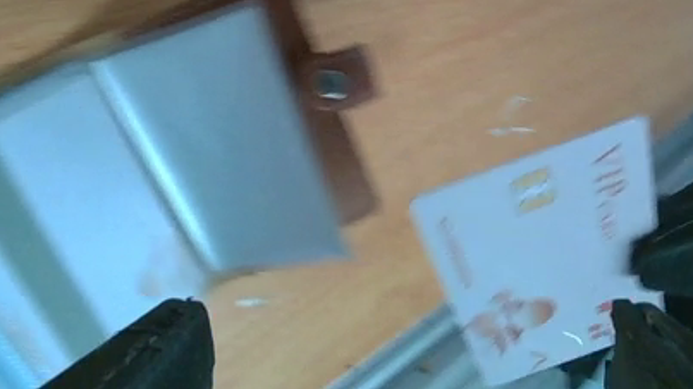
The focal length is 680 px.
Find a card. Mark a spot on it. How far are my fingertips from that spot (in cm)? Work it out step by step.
Where the fingertips would meet: at (408, 336), depth: about 9.5 cm
Card: at (525, 240), depth: about 15.5 cm
Forward = object depth - fingertip depth = 15.5 - 9.5 = 6.0 cm
Right of the fingertips: about 2.7 cm
Down from the fingertips: about -0.1 cm
Total distance = sqrt(forward^2 + right^2 + down^2) = sqrt(6.0^2 + 2.7^2 + (-0.1)^2) = 6.6 cm
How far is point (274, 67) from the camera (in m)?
0.21
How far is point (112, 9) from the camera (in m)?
0.23
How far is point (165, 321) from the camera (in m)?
0.09
